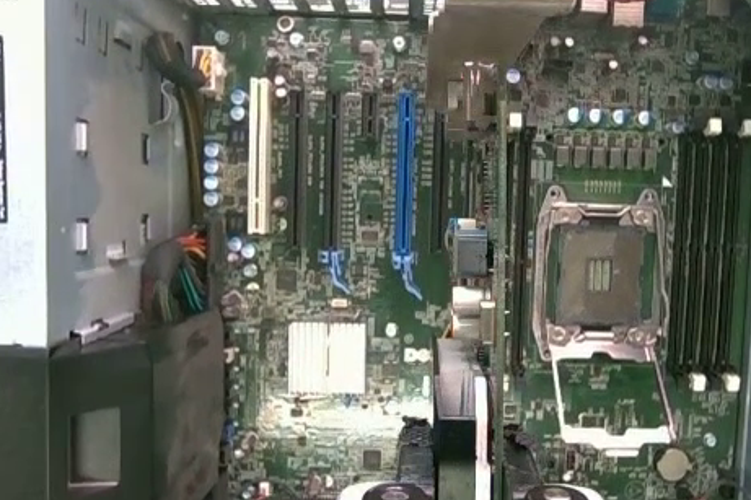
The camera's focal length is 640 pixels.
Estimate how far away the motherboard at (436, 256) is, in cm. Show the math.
Real size ≈ 30.9 cm
Opposite edges: (212, 259), (744, 252)
Size in pixels = √((744 - 212)² + (259 - 252)²) = 532 px
Distance = focal length · real size / size in pixels = 640 · 30.9 / 532 = 37.2 cm
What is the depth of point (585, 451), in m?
0.385
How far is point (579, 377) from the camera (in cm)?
38.2
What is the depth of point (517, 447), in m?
0.139
